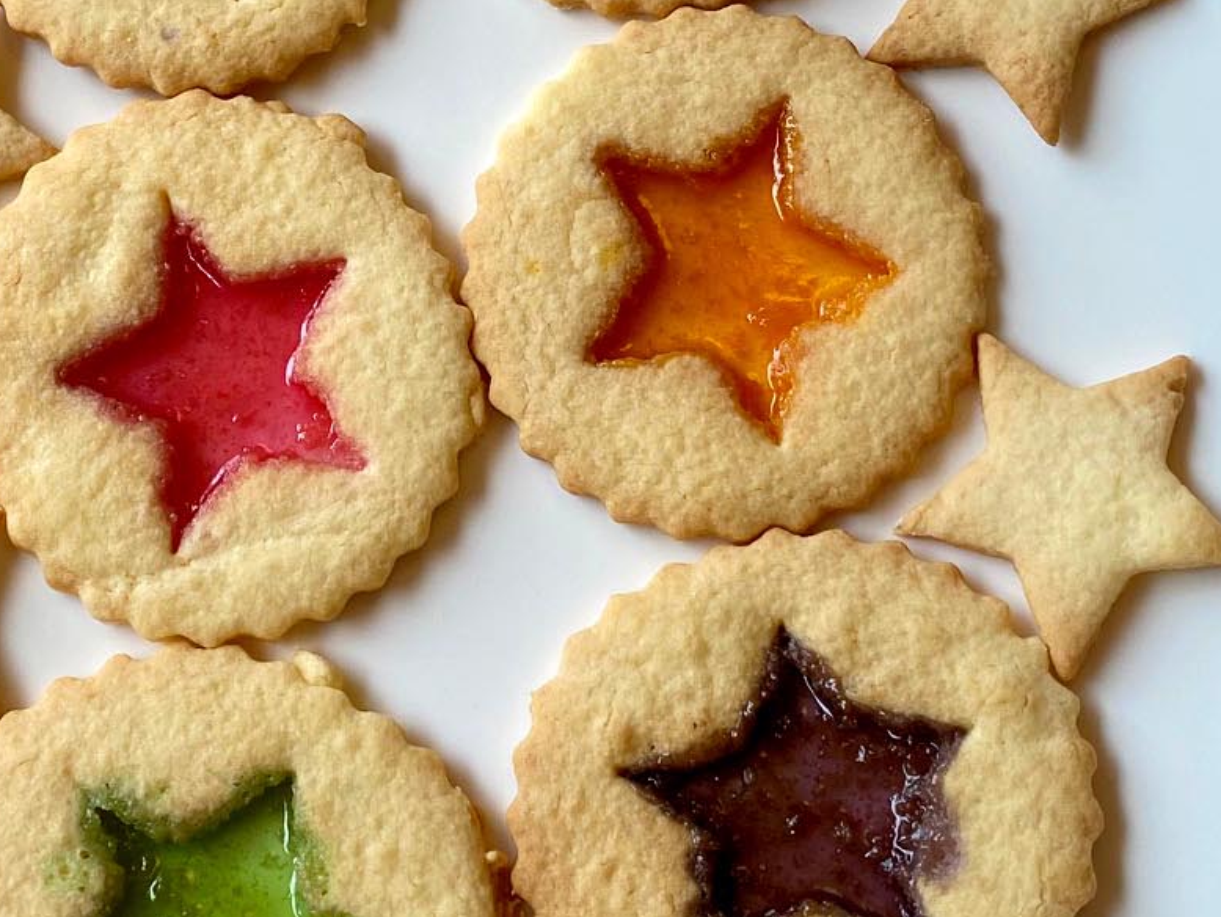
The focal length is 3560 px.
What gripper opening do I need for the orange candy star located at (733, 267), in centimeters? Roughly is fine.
3 cm
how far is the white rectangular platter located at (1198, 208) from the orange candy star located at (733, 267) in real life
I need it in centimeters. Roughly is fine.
6 cm
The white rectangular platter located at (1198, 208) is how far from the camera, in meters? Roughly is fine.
0.43 m
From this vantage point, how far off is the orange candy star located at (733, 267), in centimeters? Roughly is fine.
44 cm
